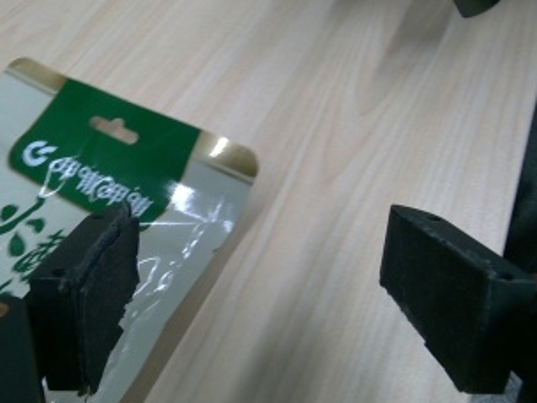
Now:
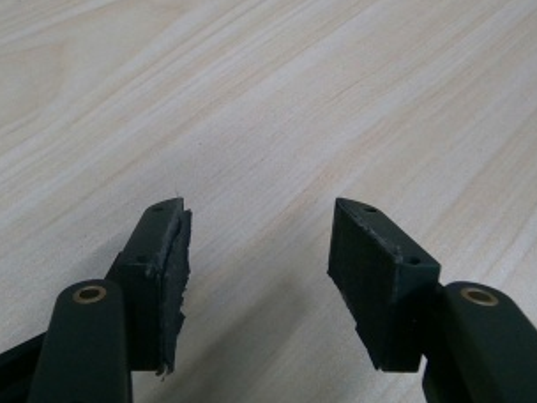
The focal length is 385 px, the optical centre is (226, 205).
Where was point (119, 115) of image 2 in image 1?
out of view
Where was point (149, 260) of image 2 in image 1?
on the gripper
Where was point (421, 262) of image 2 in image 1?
on the gripper
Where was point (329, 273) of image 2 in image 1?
on the gripper
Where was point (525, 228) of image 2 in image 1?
[223, 316]
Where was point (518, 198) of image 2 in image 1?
[215, 284]
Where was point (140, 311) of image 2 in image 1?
on the gripper
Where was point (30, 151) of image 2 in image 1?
out of view
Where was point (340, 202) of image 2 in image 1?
on the gripper
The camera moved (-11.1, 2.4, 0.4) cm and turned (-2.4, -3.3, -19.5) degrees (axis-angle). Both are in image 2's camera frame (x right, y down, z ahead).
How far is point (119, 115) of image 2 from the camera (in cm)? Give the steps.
Match in image 1: out of view, so can't triangulate
Depth by eye: about 14.1 cm
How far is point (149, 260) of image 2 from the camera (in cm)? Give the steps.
Match in image 1: it moves with the camera, so can't triangulate
Depth by eye: about 7.1 cm
